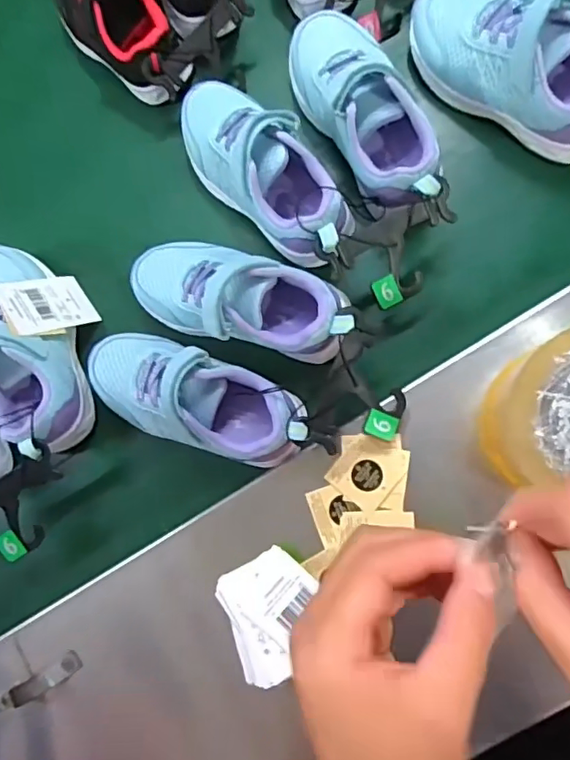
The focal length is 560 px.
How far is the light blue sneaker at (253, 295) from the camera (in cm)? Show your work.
Edge pixels: (134, 263), (343, 312)
Real span across the view ≈ 16.3 cm
Span in pixels = sqrt((343 - 134)^2 + (312 - 263)^2) = 215 px
Distance from the camera = focal length * real span / span in pixels = 560 * 16.3 / 215 = 42.5 cm
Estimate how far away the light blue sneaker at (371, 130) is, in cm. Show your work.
Edge pixels: (304, 18), (451, 223)
Real span across the view ≈ 19.7 cm
Span in pixels = sqrt((451 - 304)^2 + (223 - 18)^2) = 252 px
Distance from the camera = focal length * real span / span in pixels = 560 * 19.7 / 252 = 43.8 cm
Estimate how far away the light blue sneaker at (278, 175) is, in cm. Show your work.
Edge pixels: (187, 93), (351, 235)
Real span across the view ≈ 17.0 cm
Span in pixels = sqrt((351 - 187)^2 + (235 - 93)^2) = 217 px
Distance from the camera = focal length * real span / span in pixels = 560 * 17.0 / 217 = 43.9 cm
